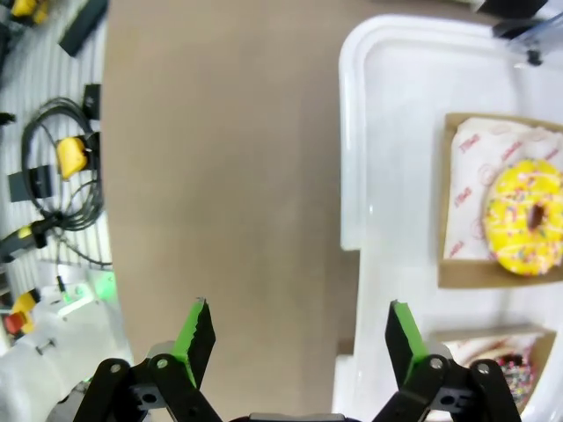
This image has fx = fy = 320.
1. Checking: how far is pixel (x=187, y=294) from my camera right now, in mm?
299
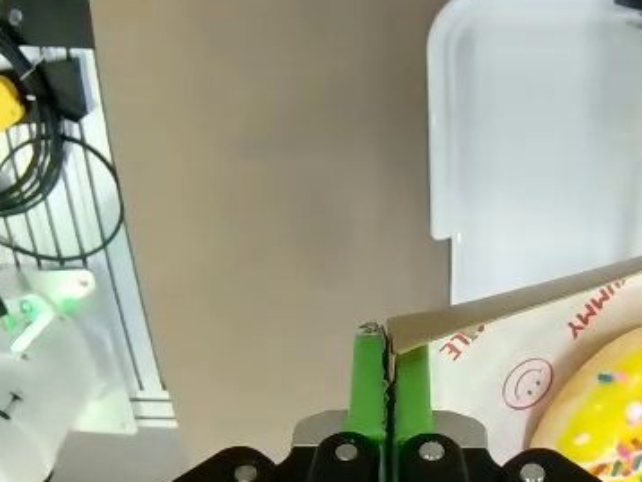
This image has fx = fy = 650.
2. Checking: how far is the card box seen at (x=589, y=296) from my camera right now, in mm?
157
